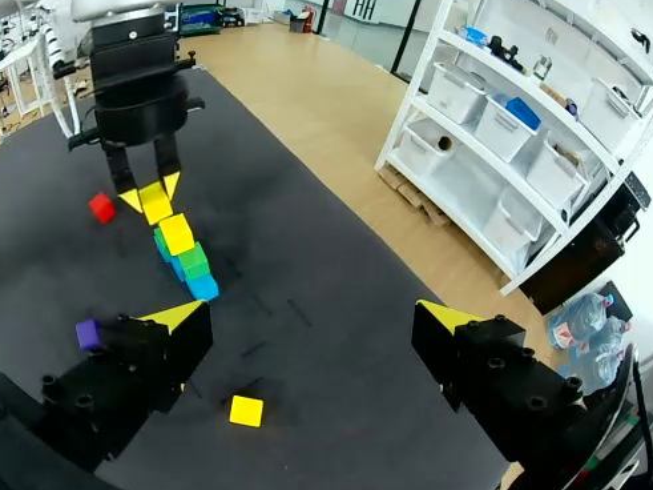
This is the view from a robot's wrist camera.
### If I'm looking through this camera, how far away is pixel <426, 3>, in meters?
1.988 m.

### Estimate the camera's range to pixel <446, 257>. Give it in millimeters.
1391 mm.

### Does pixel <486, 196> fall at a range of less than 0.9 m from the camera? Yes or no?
No.

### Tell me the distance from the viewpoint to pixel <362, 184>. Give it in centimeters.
156.4 cm.

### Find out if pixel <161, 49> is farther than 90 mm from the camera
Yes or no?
Yes.

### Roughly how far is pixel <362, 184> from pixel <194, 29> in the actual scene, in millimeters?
2871 mm.

